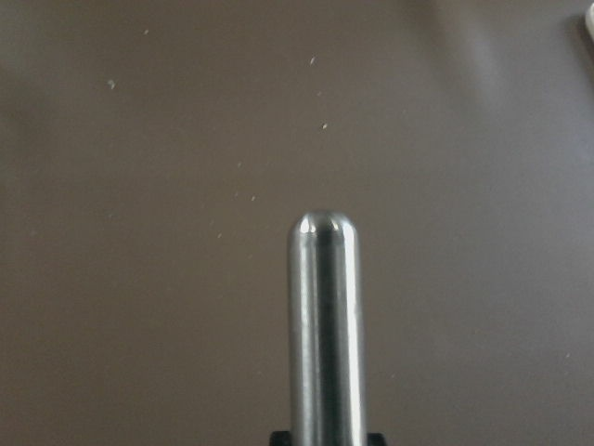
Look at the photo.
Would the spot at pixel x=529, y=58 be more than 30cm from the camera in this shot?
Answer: Yep.
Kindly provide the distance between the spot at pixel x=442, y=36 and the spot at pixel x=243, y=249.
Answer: 30.0cm.
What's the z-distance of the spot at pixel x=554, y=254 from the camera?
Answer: 37.3cm.
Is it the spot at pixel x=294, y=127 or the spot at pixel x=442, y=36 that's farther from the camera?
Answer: The spot at pixel x=442, y=36.
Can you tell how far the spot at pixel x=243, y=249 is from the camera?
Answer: 32.1cm.
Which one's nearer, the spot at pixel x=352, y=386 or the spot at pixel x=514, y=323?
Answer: The spot at pixel x=352, y=386.
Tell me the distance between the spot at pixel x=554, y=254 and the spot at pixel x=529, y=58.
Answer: 21.4cm.
